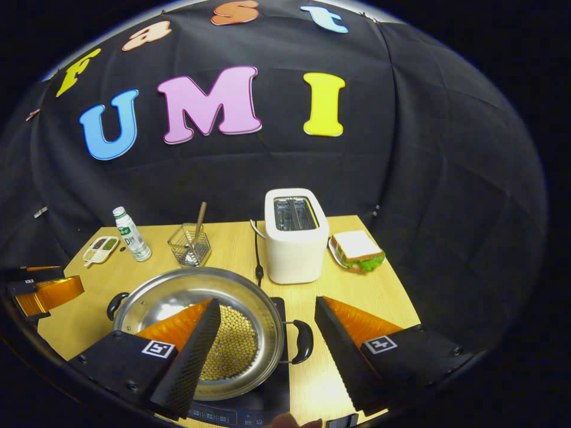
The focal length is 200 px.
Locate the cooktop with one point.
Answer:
(246, 410)

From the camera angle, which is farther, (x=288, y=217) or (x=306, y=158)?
(x=306, y=158)

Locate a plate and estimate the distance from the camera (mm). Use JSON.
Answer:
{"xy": [335, 257], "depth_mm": 487}

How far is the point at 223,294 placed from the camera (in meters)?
0.294

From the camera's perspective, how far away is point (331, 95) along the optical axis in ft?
1.968

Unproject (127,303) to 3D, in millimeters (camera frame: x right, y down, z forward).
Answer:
(-267, 176, 209)

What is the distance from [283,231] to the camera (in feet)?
1.189

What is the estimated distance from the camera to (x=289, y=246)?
35.5 centimetres

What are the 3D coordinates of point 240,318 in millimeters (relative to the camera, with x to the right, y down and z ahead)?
(-69, 197, 265)

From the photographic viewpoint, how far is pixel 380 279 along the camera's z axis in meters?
0.421

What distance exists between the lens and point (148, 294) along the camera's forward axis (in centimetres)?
25.0

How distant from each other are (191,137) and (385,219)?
985 millimetres

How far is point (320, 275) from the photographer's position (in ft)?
1.478

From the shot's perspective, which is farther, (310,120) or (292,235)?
(310,120)

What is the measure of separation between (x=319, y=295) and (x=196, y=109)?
77.6 centimetres

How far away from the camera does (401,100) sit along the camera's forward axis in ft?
2.011

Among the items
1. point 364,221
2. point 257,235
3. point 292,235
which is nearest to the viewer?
point 292,235

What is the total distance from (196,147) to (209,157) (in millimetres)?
67

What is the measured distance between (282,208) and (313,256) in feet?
0.483
